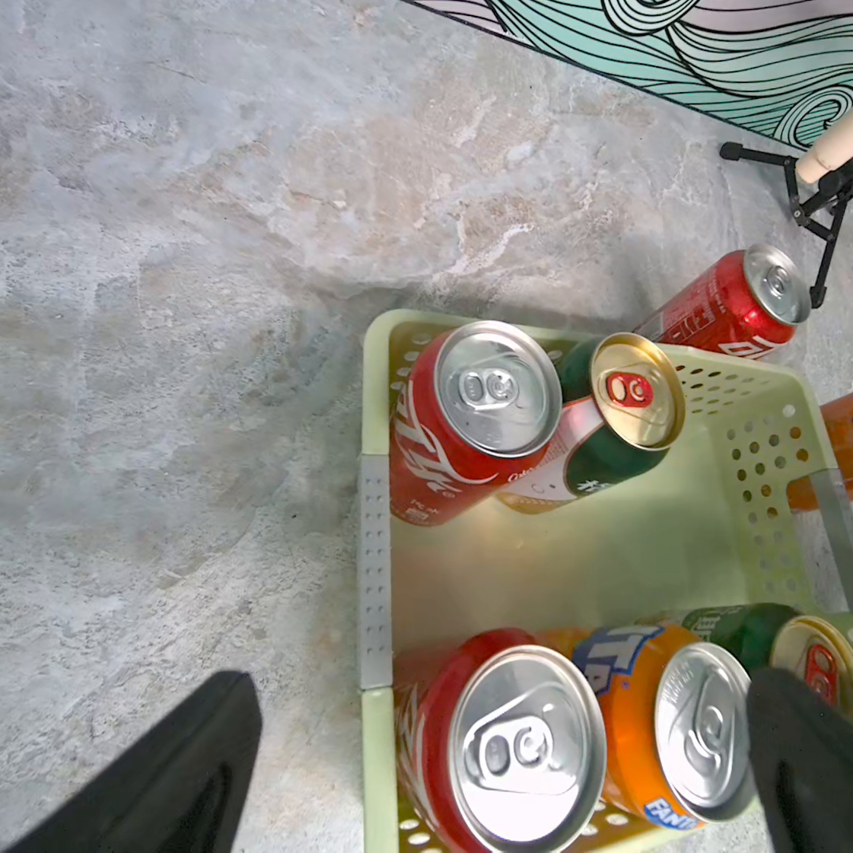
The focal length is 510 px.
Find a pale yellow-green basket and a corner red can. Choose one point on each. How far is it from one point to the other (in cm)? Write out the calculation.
Pale yellow-green basket: at (685, 537), depth: about 35.6 cm
Corner red can: at (476, 413), depth: about 19.3 cm
Offset in the image plane: about 16.1 cm
Depth offset = 35.6 - 19.3 = 16.3 cm
Distance = sqrt(offset in the image plane^2 + depth offset^2) = sqrt(16.1^2 + 16.3^2) = 22.9 cm
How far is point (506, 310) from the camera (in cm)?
36.4
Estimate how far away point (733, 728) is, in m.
0.188
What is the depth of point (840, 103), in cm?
64.8
